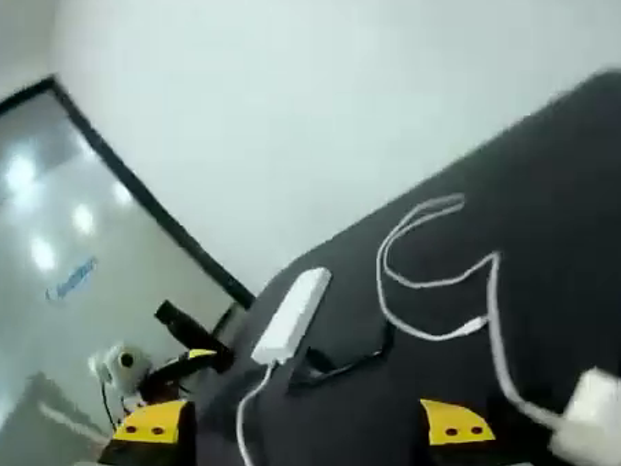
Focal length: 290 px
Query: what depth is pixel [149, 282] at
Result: Around 0.926m.
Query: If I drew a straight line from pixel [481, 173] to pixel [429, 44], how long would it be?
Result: Around 0.285m.
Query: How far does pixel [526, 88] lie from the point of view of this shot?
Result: Around 0.409m.
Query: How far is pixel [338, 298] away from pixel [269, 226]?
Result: Around 0.470m.
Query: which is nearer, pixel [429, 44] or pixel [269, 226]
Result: Pixel [429, 44].
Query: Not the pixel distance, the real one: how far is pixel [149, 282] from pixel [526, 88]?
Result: Around 1.237m.
